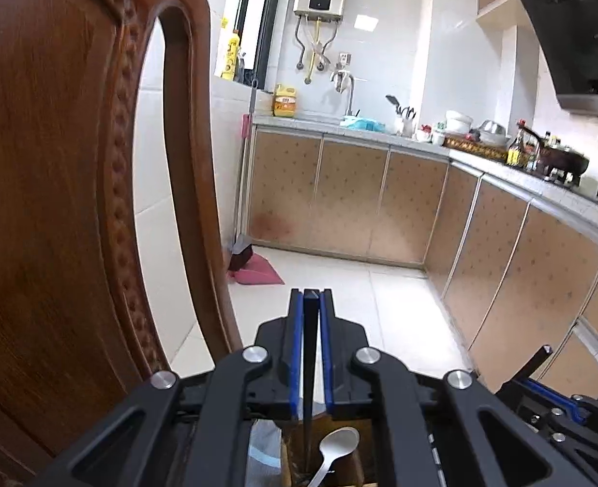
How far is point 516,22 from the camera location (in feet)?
3.428

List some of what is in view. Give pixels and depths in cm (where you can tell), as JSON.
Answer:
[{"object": "white plastic spoon", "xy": [334, 447], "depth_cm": 24.5}, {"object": "carved wooden chair", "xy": [43, 185]}, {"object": "thin black chopstick", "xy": [309, 379]}]

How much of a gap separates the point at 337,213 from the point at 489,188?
88.6 cm

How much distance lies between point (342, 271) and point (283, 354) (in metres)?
1.673

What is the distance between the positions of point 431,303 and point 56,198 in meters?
1.653

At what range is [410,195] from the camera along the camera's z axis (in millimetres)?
1623

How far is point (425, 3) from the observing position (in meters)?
1.394

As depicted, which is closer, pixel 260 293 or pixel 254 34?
pixel 260 293

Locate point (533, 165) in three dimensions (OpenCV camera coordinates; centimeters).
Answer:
(119.3, -37.3, 112.5)

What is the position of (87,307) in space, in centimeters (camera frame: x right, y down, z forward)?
(-11.2, 3.6, 12.7)

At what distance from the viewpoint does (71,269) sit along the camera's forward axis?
117 millimetres

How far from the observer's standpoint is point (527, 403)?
113 mm

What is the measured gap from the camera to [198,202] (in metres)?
0.237

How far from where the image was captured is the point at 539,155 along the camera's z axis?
957mm

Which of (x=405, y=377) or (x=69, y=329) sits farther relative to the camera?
(x=69, y=329)

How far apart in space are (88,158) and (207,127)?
0.436 ft

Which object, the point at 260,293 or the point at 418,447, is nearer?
the point at 418,447

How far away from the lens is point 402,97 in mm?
1787
